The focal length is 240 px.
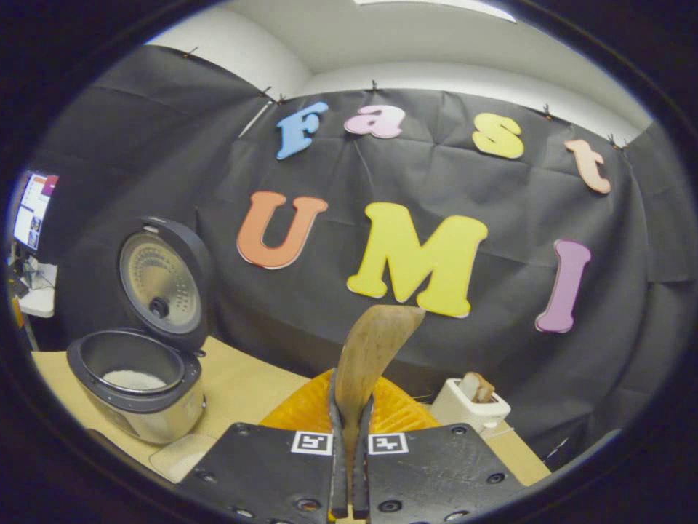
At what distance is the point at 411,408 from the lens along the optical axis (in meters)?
0.088

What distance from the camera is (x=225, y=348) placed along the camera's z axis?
760 mm

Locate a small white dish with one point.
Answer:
(179, 455)

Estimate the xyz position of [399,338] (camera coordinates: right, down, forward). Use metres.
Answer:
(0.022, 0.037, 0.098)

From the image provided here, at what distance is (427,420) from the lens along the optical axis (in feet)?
0.253

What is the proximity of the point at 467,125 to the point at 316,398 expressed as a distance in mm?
1023

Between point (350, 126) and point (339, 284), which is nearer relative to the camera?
point (339, 284)

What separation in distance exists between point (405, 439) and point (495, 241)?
0.671 meters

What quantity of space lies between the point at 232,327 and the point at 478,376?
861 mm

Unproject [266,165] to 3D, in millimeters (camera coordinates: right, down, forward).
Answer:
(-376, -516, 985)

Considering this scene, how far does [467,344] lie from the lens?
0.552m

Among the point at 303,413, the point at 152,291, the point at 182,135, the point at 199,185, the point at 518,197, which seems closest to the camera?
the point at 303,413

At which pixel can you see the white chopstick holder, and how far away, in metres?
(470,411), 0.346 metres

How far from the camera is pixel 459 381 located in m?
0.521

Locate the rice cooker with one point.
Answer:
[136, 393]

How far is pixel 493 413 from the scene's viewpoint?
1.054 feet

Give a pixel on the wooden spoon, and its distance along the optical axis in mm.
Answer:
(371, 349), 97 mm

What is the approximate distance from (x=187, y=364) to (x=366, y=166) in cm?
83.8

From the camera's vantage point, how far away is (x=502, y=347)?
0.516 m

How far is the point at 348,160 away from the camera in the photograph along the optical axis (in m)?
0.846

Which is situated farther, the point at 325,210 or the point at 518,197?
the point at 325,210
